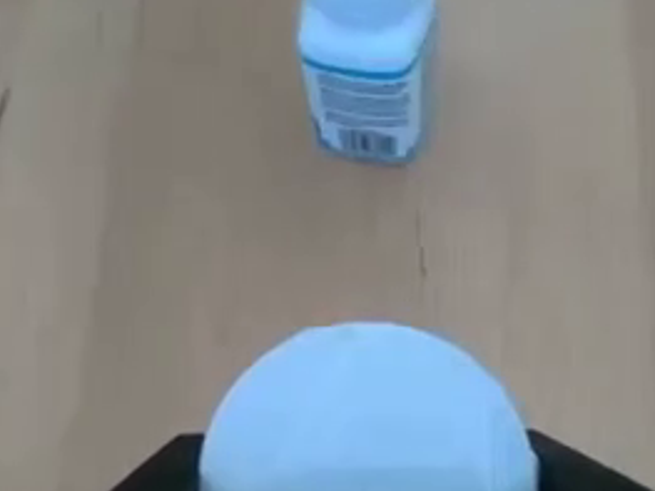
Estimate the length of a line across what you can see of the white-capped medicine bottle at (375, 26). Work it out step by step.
Real size ≈ 3.8 cm
Edges: (300, 26), (432, 26)
Size in the image = 432 - 300 = 132 px
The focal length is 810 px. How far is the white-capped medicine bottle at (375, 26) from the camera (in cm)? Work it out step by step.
Depth = focal length * real size / size in the image = 810 * 3.8 / 132 = 23.3 cm
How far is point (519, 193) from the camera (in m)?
0.275
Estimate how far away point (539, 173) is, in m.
0.276
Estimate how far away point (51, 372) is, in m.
0.280
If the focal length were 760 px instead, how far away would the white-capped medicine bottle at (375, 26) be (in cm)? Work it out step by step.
Depth = focal length * real size / size in the image = 760 * 3.8 / 132 = 21.9 cm
